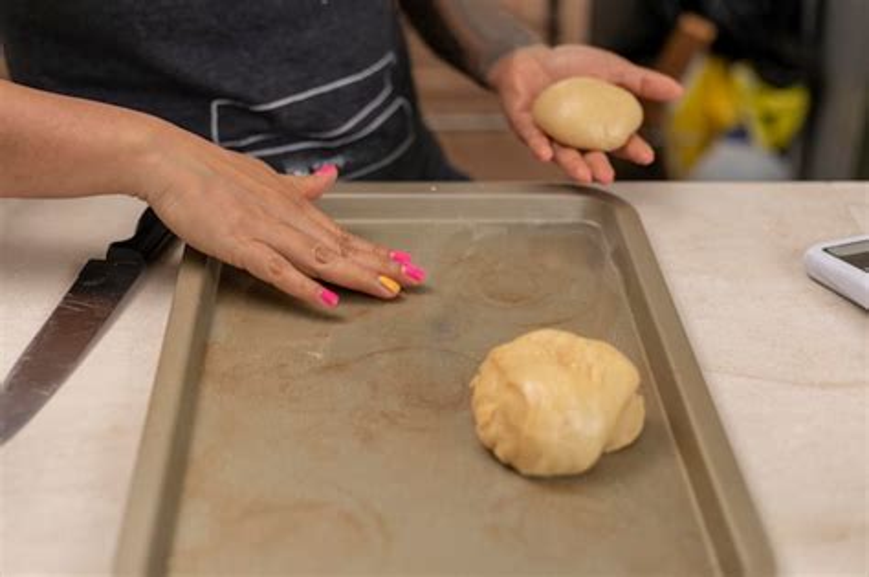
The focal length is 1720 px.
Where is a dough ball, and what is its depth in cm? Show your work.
Pixel: (556, 402)
Edges: (472, 405), (642, 400)
Apparent span = √((642 - 472)² + (405 - 400)²) = 170 px
Physical span ≈ 10.5 cm
Depth = focal length × physical span / apparent span = 1720 × 10.5 / 170 = 106.2 cm
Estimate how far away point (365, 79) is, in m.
1.49
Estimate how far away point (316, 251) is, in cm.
120.0
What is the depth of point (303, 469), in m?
1.06
